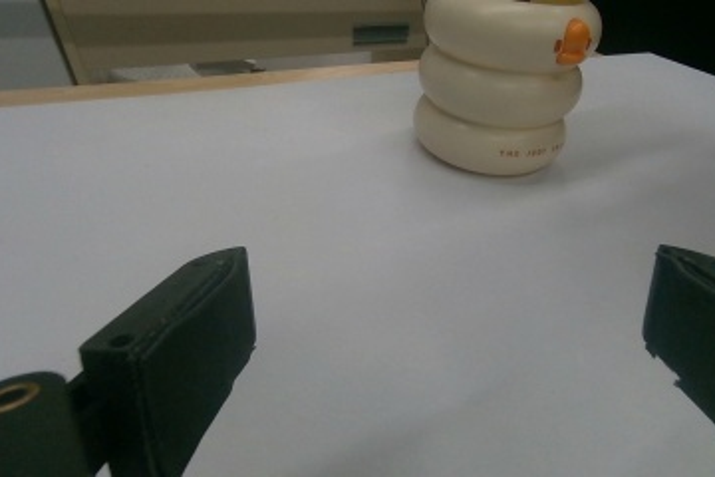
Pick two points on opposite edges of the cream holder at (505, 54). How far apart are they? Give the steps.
True span ~ 9.5 cm
Opposite edges: (420, 74), (578, 92)
Span in pixels = sqrt((578 - 420)**2 + (92 - 74)**2) = 159 px
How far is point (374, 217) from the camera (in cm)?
23.2
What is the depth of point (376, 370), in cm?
15.7
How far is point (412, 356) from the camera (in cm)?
16.4
